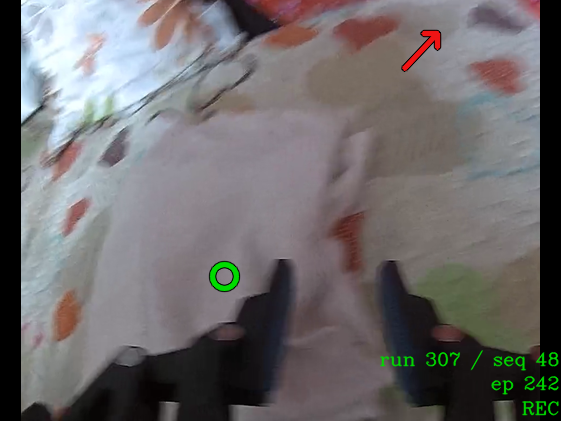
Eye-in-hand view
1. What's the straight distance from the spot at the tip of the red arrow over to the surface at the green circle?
332 millimeters
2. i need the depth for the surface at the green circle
178 millimeters
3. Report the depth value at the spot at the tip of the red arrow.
303 millimeters
